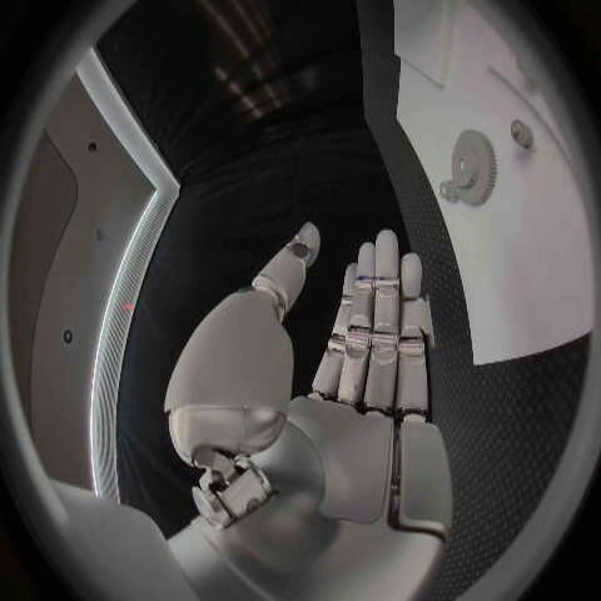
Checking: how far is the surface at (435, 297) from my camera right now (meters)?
That's 0.218 meters.
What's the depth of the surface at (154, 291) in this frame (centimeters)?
It's about 94.5 centimeters away.
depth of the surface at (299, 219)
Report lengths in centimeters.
Looks like 72.3 centimeters.
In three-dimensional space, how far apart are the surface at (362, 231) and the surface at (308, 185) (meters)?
Looks like 0.339 meters.
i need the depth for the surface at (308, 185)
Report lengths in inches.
About 30.1 inches.
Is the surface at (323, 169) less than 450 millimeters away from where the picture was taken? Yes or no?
no
